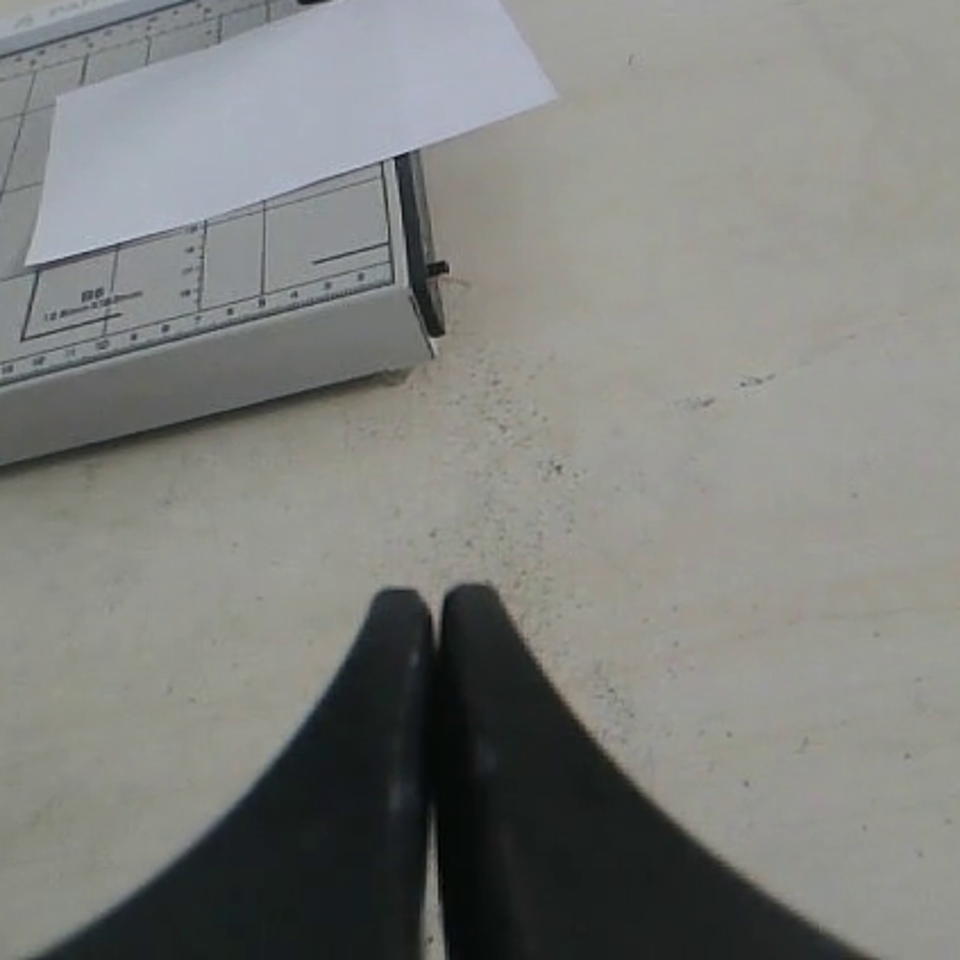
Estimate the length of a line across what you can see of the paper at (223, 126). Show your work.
Physical size ≈ 17.9 cm
Edge pixels: (43, 189), (513, 27)
Apparent size = sqrt((513 - 43)^2 + (189 - 27)^2) = 497 px
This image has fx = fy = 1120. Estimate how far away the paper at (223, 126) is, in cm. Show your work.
Depth = focal length * physical size / apparent size = 1120 * 17.9 / 497 = 40.3 cm
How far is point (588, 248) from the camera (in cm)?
35.9
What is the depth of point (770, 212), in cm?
34.8
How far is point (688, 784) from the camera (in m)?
0.24
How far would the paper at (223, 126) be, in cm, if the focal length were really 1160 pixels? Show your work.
Depth = focal length * physical size / apparent size = 1160 * 17.9 / 497 = 41.8 cm
